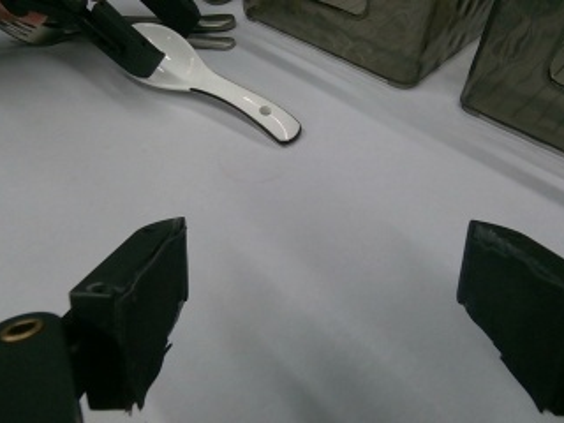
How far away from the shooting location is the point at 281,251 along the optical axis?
0.522 ft

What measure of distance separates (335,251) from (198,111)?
0.120 meters

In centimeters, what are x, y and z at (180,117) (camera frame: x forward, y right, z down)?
(21.9, -5.8, -5.4)

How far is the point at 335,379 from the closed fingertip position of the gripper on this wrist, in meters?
0.052

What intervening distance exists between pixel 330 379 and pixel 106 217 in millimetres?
121

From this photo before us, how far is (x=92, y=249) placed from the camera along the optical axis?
166mm

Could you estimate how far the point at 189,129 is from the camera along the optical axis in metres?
0.212

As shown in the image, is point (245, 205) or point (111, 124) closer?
point (245, 205)

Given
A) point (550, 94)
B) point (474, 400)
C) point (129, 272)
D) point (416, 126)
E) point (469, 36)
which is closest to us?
point (129, 272)

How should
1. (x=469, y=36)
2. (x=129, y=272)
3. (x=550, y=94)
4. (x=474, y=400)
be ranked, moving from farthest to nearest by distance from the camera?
1. (x=469, y=36)
2. (x=550, y=94)
3. (x=474, y=400)
4. (x=129, y=272)

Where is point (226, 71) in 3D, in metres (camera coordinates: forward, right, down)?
(0.246, -0.036, -0.090)

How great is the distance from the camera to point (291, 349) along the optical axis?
5.26 inches

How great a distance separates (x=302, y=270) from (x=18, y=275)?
4.67 inches

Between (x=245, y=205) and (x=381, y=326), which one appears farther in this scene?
(x=245, y=205)

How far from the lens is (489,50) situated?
182mm

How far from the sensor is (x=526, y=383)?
0.246 ft

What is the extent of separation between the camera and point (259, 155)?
0.641ft

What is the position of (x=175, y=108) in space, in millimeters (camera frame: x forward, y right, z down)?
(224, -62, -60)

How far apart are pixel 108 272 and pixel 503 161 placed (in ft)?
0.596

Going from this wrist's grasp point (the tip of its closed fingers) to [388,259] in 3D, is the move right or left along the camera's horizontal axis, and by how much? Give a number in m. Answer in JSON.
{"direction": "right", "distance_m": 0.033}

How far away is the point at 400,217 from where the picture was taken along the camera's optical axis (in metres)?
0.166

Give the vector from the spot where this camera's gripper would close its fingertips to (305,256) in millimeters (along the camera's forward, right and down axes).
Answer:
(44, 0, 12)

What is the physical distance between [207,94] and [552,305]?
7.83 inches

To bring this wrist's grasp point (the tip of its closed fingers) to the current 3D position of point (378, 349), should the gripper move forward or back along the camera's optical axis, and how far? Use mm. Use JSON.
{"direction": "forward", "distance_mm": 19}

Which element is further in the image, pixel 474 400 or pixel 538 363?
pixel 474 400

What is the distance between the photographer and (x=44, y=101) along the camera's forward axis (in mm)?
238

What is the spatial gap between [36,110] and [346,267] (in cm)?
21.1
